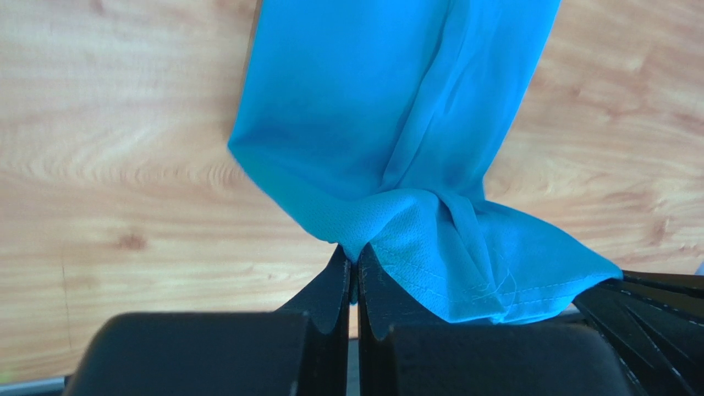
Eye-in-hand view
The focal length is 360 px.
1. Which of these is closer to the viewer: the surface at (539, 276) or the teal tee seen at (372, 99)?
surface at (539, 276)
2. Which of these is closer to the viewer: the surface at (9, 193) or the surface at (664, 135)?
surface at (9, 193)
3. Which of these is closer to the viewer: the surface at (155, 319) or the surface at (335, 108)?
surface at (155, 319)
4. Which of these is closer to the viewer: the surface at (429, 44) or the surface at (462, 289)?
surface at (462, 289)
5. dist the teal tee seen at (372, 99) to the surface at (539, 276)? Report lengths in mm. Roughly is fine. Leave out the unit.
154
